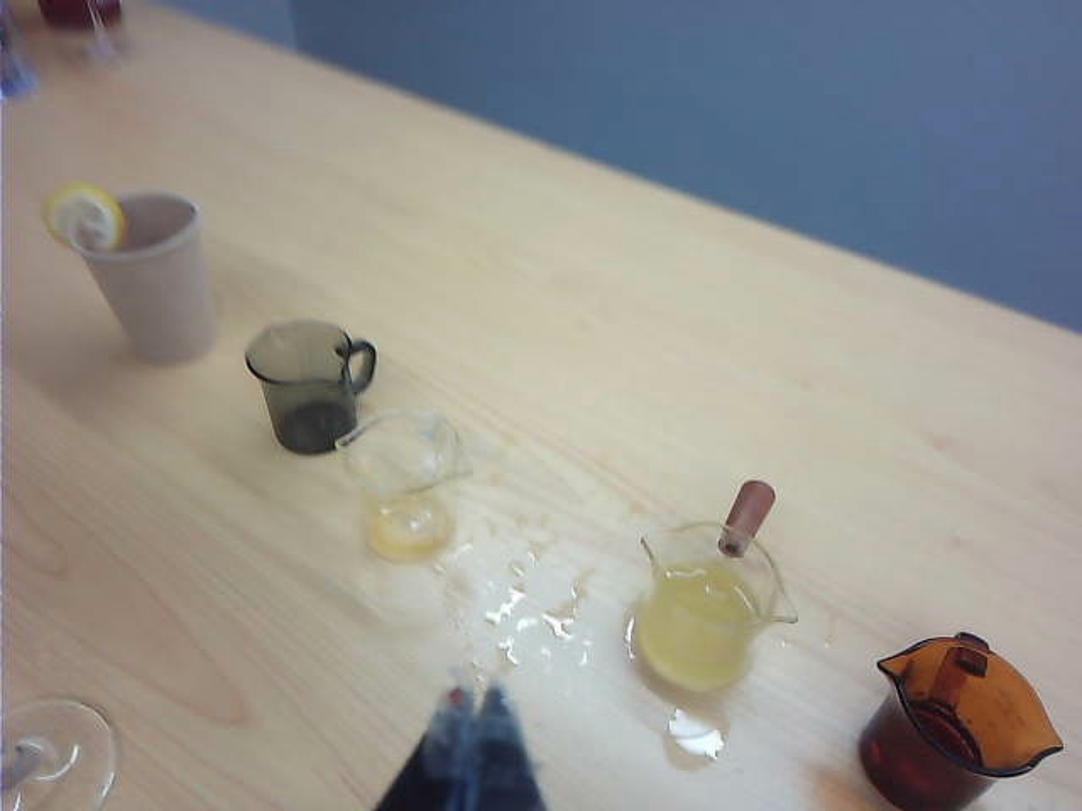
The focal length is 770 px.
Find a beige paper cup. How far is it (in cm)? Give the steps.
Position in the image: (153, 279)
Edge pixels: (131, 195), (157, 362)
Size in pixels = sqrt((157 - 131)^2 + (362 - 195)^2) = 169 px
Actual size ≈ 10.8 cm
Depth = focal length * actual size / size in pixels = 770 * 10.8 / 169 = 49.2 cm
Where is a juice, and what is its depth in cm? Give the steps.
Position in the image: (697, 624)
Edge pixels: (697, 561), (697, 690)
Size in pixels = 690 - 561 = 129 px
Actual size ≈ 6.3 cm
Depth = focal length * actual size / size in pixels = 770 * 6.3 / 129 = 37.6 cm
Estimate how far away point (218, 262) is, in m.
0.613
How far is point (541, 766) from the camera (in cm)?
34.5
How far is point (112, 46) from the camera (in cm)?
90.4
